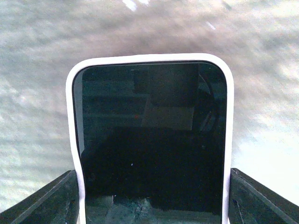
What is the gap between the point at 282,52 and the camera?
87 mm

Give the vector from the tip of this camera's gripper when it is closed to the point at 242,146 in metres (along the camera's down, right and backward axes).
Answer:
(-0.017, 0.048, -0.002)

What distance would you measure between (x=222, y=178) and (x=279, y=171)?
39mm

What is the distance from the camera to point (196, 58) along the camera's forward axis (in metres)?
0.078

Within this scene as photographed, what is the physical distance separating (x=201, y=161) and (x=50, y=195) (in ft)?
0.206

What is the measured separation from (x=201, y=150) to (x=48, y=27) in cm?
9.9

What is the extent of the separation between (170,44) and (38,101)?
7.8cm

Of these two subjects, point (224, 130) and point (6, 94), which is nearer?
point (224, 130)

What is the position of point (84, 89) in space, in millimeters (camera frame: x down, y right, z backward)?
(-11, -31, -84)

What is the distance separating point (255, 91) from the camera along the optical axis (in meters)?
0.091

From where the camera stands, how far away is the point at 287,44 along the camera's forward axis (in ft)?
0.284

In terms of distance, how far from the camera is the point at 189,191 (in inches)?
3.33

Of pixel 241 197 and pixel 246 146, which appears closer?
pixel 241 197

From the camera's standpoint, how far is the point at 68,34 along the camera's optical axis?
9.4 centimetres

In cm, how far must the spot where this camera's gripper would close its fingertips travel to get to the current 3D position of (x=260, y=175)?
5.9

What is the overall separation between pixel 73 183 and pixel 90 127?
0.087ft

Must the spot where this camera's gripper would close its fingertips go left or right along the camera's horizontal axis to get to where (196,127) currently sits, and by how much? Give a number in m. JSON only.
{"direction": "right", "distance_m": 0.020}

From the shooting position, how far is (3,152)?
109 mm

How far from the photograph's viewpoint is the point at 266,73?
0.294 feet

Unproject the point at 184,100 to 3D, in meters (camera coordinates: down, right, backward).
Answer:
(-0.006, 0.015, -0.082)

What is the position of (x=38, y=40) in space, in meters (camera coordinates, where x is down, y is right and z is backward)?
(-0.039, -0.060, -0.096)

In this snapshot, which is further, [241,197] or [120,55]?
[120,55]

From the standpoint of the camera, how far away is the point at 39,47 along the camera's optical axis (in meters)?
0.097

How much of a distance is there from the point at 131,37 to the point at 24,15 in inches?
2.28
